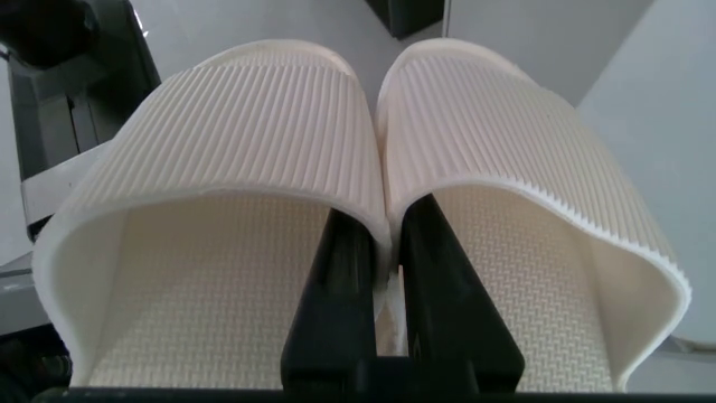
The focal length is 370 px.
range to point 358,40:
82 cm
